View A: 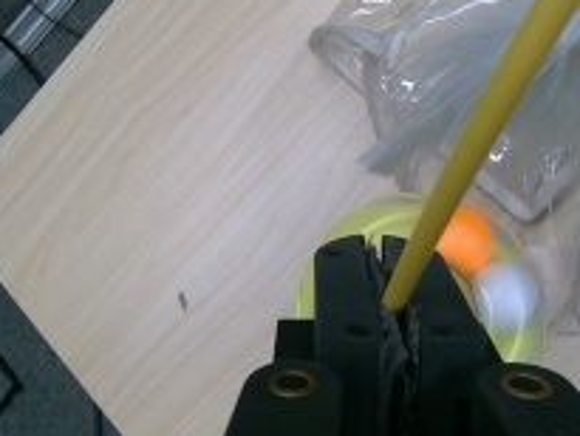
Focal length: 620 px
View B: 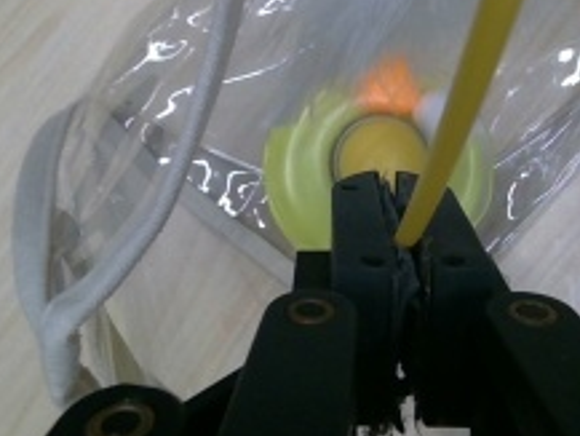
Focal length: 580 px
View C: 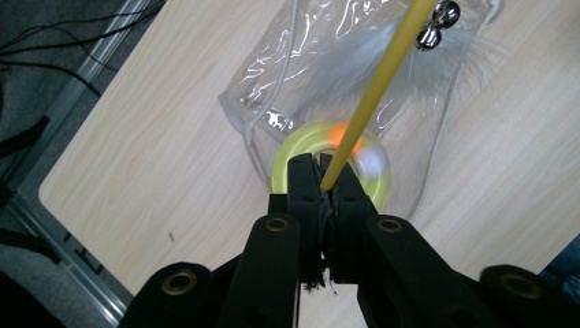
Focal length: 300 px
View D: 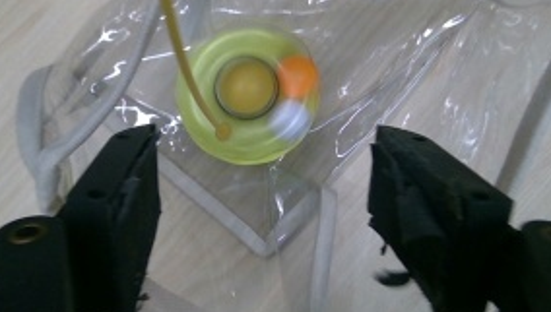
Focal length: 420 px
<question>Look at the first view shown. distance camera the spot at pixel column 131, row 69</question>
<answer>50.8 centimetres</answer>
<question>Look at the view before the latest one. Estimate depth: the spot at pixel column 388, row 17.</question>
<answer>37.3 centimetres</answer>
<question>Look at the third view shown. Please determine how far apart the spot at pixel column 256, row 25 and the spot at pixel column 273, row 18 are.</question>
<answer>2.4 centimetres</answer>
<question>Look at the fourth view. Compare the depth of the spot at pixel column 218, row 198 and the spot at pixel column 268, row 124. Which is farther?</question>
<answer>the spot at pixel column 218, row 198</answer>
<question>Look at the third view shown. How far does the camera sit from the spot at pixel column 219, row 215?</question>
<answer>41.7 centimetres</answer>
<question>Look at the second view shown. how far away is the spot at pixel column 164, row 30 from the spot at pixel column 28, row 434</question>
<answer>21.4 centimetres</answer>
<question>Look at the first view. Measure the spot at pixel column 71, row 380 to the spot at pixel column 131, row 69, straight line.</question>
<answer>90.2 centimetres</answer>
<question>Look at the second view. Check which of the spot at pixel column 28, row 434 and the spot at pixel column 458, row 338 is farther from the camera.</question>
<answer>the spot at pixel column 28, row 434</answer>
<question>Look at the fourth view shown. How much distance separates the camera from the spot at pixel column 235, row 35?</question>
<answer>24.5 centimetres</answer>
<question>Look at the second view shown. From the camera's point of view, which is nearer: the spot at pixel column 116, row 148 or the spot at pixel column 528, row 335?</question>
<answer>the spot at pixel column 528, row 335</answer>
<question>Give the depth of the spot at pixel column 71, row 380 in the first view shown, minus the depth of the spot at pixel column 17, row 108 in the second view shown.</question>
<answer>92.9 centimetres</answer>
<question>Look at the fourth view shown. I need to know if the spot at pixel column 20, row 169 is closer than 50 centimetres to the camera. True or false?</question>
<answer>true</answer>
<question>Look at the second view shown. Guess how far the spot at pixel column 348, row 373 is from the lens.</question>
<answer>6.3 centimetres</answer>
